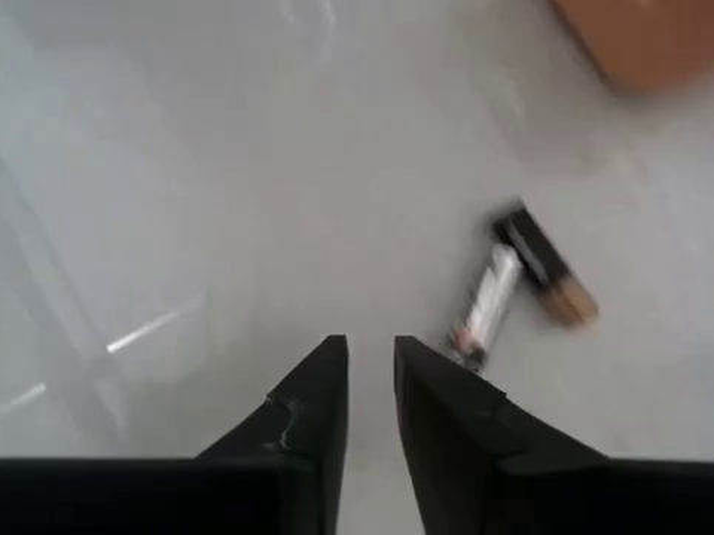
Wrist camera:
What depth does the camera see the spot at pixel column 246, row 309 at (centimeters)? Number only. 16.5
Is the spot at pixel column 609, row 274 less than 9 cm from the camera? No.
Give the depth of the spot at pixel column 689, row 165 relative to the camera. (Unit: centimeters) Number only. 20.3
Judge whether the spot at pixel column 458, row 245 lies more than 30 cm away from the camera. No.
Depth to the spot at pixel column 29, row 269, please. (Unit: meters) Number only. 0.156
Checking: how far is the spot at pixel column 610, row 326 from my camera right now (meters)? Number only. 0.185
